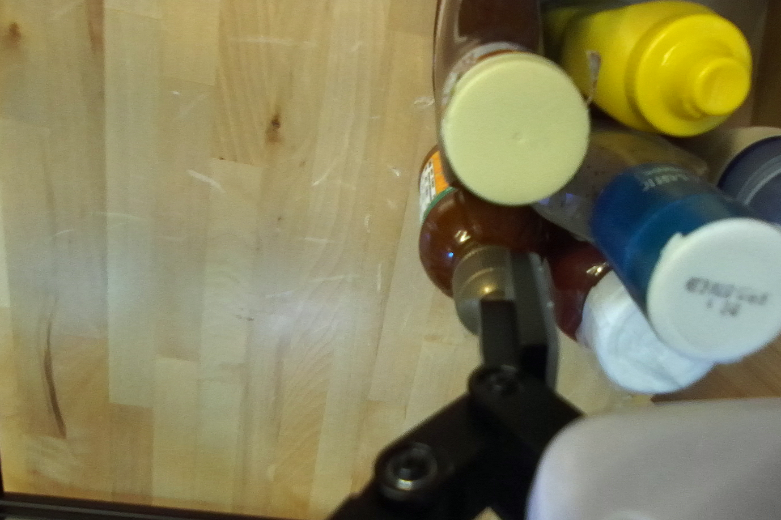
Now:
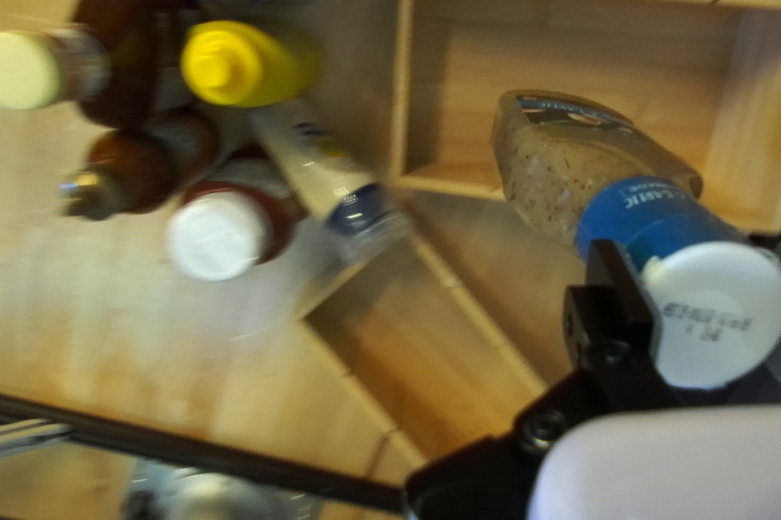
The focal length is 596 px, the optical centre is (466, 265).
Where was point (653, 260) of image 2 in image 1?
moved
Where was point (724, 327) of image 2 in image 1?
moved
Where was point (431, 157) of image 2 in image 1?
out of view
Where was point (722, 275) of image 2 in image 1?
moved
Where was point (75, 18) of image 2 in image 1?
[483, 31]
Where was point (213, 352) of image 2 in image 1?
hidden
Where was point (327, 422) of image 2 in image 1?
hidden
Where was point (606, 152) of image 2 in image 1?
moved
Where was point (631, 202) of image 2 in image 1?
moved
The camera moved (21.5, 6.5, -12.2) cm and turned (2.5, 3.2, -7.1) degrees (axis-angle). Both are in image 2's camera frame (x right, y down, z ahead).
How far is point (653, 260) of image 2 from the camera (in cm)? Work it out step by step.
In image 1: it moved, so can't triangulate
Depth ≈ 13.9 cm
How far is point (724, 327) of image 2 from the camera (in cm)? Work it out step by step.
In image 1: it moved, so can't triangulate
Depth ≈ 14.3 cm
